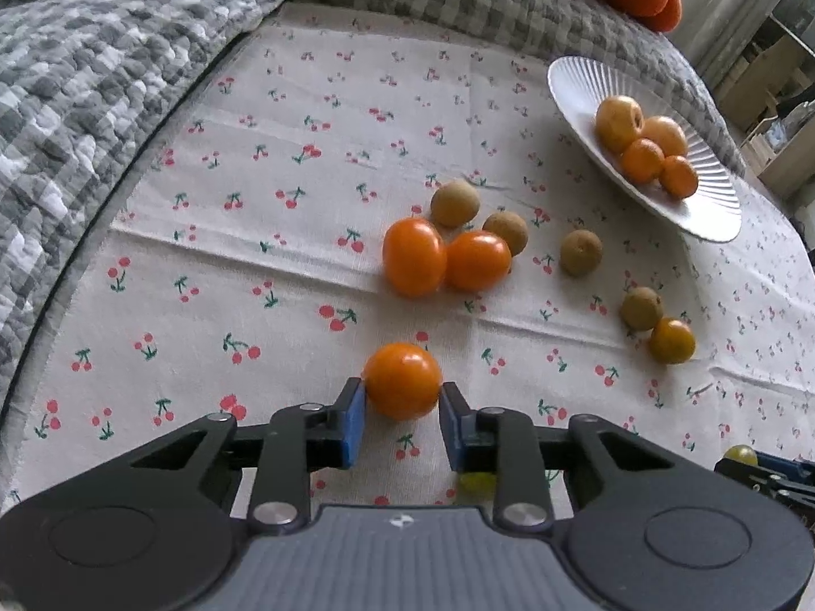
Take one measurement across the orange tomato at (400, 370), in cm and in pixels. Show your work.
Real size: about 3.1 cm
Edges: (394, 343), (412, 419)
Apparent size = sqrt((412 - 394)^2 + (419 - 343)^2) = 78 px
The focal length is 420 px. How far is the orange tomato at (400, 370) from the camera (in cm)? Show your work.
Depth = focal length * real size / apparent size = 420 * 3.1 / 78 = 16.7 cm
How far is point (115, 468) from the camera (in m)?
0.06
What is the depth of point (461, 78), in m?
0.33
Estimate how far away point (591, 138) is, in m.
0.31
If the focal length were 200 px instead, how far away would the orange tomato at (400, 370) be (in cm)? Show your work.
Depth = focal length * real size / apparent size = 200 * 3.1 / 78 = 7.9 cm
